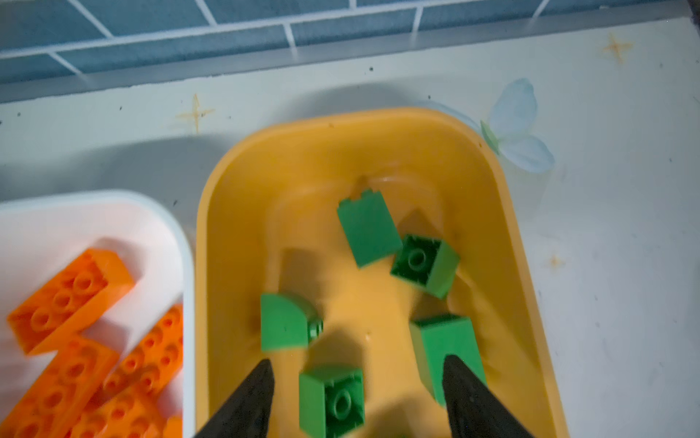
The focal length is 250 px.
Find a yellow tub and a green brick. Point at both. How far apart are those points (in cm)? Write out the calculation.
Yellow tub: at (271, 238), depth ≈ 18.4 cm
Green brick: at (373, 236), depth ≈ 15.8 cm
Gap across the image ≈ 7.4 cm
Depth gap = 18.4 - 15.8 = 2.6 cm
Distance = √(gap across the image² + depth gap²) = √(7.4² + 2.6²) = 7.8 cm
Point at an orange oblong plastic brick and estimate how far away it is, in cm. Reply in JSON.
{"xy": [71, 302], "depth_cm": 16.2}
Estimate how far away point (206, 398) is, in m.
0.112
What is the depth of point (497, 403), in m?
0.070
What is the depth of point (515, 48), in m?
0.224
